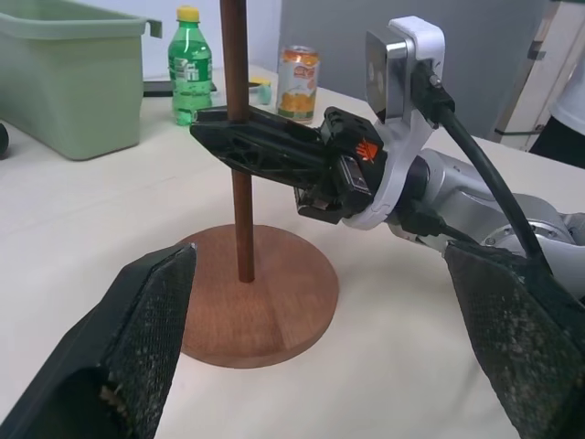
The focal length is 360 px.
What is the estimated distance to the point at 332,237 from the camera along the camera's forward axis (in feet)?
1.145

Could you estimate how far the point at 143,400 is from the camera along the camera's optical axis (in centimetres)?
6.6

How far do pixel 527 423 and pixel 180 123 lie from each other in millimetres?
560

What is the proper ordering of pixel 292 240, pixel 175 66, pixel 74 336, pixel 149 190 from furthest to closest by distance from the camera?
1. pixel 175 66
2. pixel 149 190
3. pixel 292 240
4. pixel 74 336

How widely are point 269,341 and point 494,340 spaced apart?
172mm

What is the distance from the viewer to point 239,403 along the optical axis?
0.675 feet

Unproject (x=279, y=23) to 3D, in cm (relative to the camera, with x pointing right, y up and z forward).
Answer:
(-3.6, 53.5, 96.6)

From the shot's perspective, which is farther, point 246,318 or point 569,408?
point 246,318

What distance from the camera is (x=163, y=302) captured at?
0.076 meters

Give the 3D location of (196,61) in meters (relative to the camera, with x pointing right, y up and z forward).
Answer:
(-0.133, 0.224, 0.502)

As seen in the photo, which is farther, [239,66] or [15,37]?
[15,37]

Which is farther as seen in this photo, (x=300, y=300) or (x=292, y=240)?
(x=292, y=240)

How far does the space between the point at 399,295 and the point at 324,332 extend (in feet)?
0.254

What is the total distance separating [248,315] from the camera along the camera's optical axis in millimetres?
246

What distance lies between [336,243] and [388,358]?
124mm

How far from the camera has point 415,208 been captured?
0.210 m

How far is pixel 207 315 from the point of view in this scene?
0.243 m

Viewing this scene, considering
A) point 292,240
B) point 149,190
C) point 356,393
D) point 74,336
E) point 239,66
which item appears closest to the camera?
point 74,336

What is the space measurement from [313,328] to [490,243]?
0.404 ft

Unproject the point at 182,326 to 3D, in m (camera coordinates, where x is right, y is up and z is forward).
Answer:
(-0.027, -0.026, 0.090)

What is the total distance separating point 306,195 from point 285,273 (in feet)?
0.324

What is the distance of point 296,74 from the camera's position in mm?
564

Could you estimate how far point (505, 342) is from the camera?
0.246 feet
